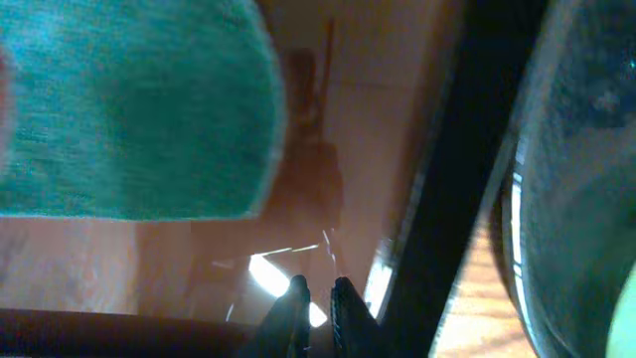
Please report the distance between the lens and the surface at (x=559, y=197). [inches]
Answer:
I'd say 5.3 in.
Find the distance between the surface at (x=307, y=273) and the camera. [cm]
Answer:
It's 12.7 cm away.
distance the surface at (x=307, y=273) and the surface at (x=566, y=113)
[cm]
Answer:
That's roughly 11.9 cm.
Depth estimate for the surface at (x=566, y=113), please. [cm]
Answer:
Looks like 12.5 cm.
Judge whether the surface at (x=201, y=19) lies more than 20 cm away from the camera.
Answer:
No
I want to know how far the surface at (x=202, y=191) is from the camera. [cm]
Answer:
About 8.3 cm from the camera.
